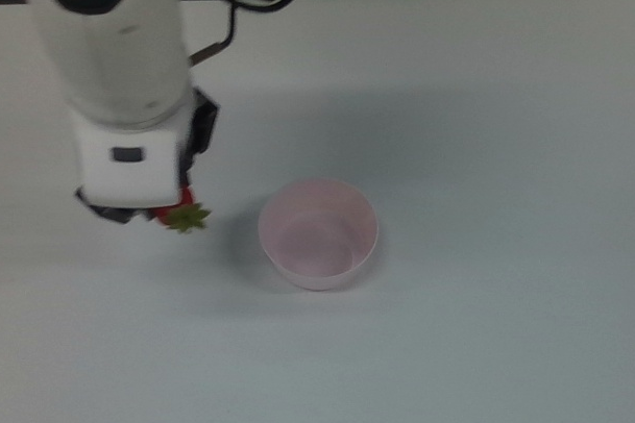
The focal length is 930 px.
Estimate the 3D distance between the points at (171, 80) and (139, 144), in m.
0.053
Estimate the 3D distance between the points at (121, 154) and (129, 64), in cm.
9.5
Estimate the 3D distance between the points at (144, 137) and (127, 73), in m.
0.079
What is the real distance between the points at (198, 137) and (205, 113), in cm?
3.2
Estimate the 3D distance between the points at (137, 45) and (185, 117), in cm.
10.9
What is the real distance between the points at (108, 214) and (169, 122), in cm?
15.0
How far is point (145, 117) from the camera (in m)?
0.607
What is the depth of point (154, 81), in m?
0.569
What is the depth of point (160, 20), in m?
0.526
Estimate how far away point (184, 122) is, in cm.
63.5
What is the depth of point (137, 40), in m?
0.522
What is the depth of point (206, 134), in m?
0.789
